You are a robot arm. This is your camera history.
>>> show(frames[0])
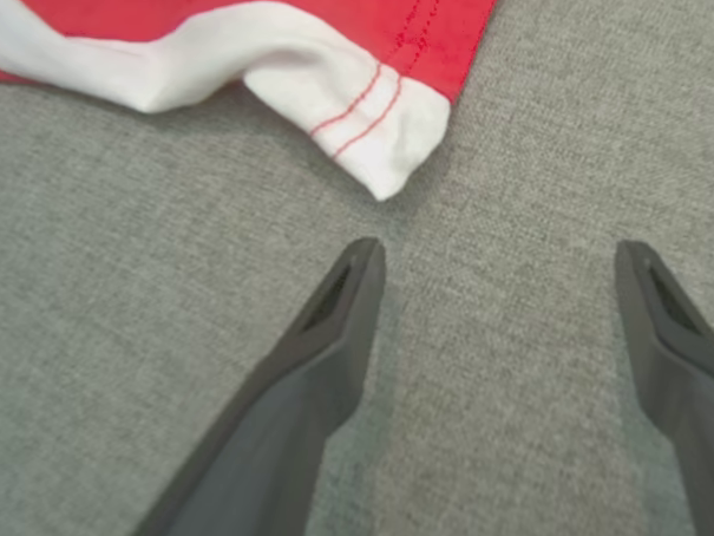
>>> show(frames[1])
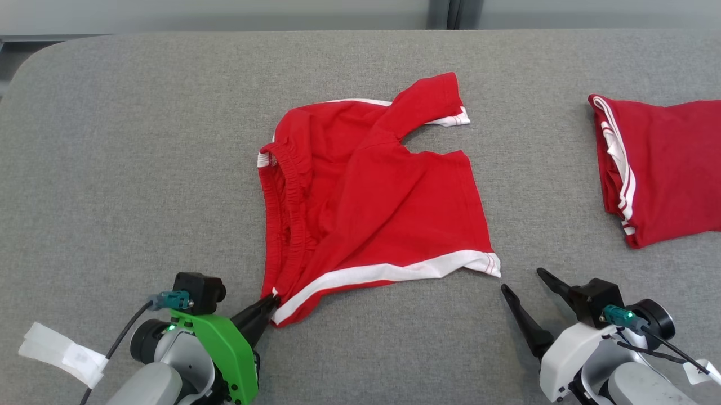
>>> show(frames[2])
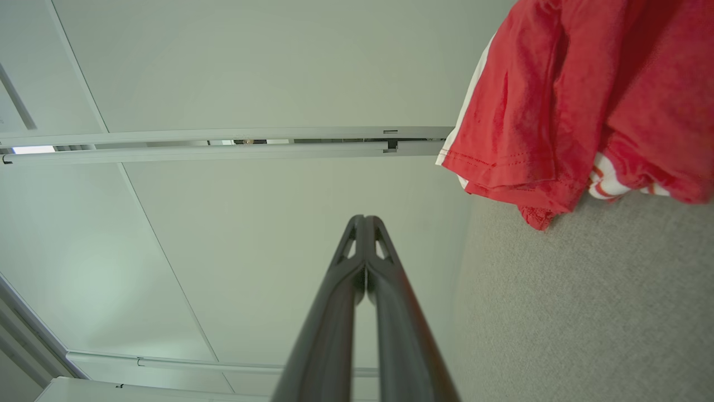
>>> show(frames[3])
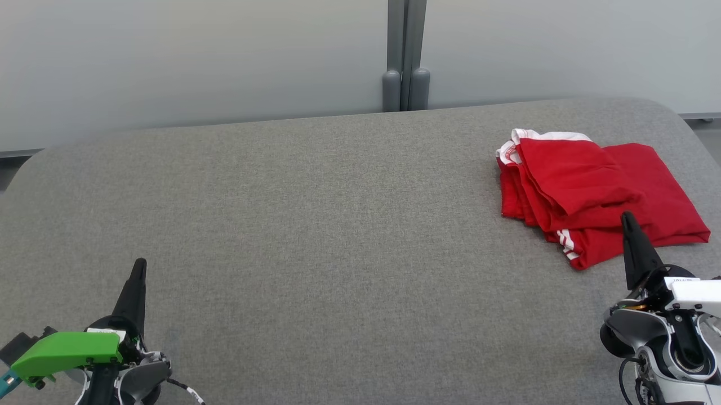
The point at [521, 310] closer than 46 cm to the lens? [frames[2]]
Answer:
yes
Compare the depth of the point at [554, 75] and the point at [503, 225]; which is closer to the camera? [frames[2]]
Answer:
the point at [554, 75]
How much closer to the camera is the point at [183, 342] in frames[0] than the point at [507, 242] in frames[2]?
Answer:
10.6 cm
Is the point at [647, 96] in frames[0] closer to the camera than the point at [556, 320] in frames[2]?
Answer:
yes
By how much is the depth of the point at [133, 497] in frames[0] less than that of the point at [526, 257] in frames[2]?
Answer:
8.7 cm
